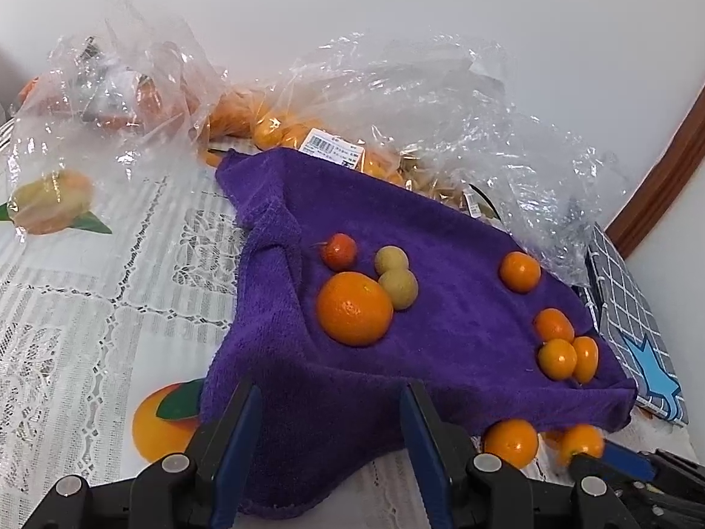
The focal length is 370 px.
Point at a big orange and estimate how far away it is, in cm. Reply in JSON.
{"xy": [355, 309], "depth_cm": 18.4}
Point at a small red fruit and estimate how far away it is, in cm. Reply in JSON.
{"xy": [338, 252], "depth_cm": 23.3}
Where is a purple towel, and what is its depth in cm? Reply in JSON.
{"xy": [466, 337], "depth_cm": 25.3}
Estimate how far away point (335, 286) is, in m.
0.19
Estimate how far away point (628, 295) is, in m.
0.45
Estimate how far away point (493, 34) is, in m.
0.35
